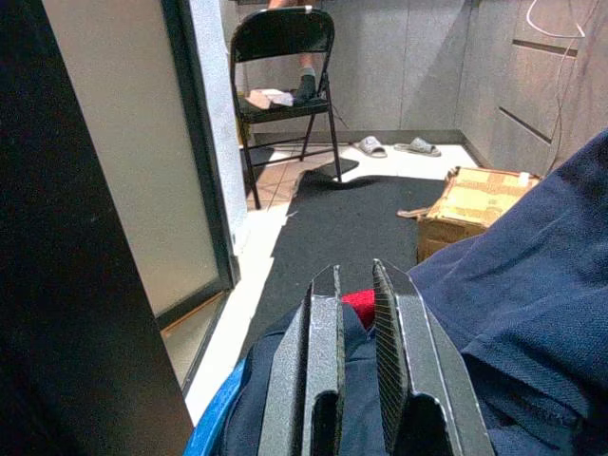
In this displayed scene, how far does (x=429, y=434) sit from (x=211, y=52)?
41.12 inches

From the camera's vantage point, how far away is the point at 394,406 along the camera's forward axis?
74 mm

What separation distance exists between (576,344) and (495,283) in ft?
0.212

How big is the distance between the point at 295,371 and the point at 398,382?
20 mm

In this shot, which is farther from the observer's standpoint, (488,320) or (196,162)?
(196,162)

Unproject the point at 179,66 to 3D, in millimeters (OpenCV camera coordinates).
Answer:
(-285, -359, 869)

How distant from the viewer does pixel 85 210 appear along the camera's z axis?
219mm

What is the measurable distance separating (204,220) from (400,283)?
974mm

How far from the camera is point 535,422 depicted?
0.176 meters

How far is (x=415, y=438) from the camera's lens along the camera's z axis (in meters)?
0.071

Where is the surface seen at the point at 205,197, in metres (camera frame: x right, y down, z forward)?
(-0.259, -0.077, 1.001)

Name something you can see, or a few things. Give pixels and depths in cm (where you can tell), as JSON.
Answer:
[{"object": "cardboard box", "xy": [484, 198], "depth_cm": 111.0}, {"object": "folding chair", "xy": [286, 66]}]

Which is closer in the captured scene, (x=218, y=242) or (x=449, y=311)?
(x=449, y=311)

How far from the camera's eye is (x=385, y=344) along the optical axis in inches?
3.33

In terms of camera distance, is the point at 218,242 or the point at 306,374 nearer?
the point at 306,374

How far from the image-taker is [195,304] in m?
1.054

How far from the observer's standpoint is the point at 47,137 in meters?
0.191

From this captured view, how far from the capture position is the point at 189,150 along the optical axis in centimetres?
93.9
